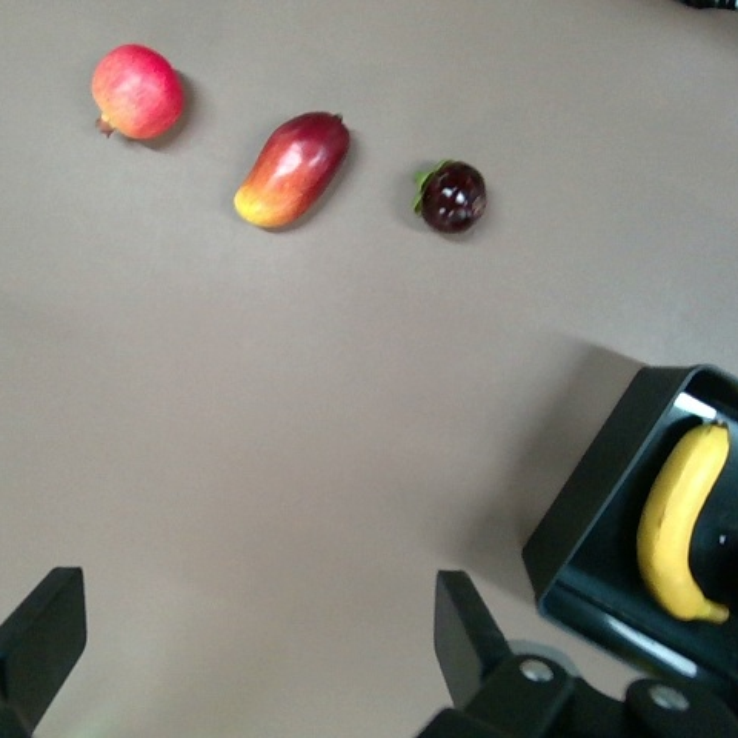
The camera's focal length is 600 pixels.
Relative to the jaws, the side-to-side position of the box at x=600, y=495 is 26.2cm right.
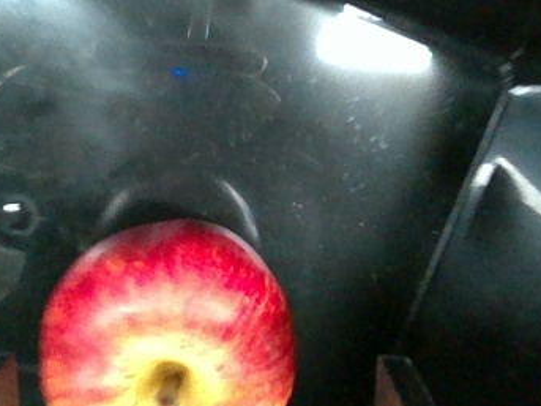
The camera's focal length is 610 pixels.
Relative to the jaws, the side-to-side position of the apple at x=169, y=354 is 0.6cm left.
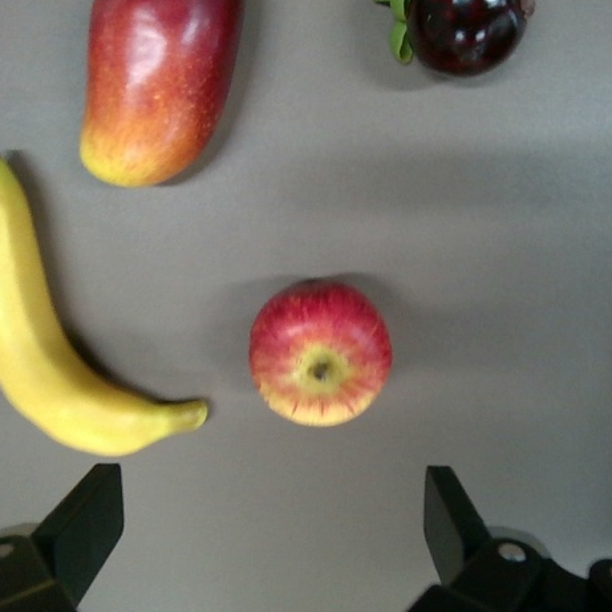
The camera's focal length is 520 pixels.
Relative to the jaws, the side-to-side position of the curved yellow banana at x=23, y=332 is 14.3cm left.
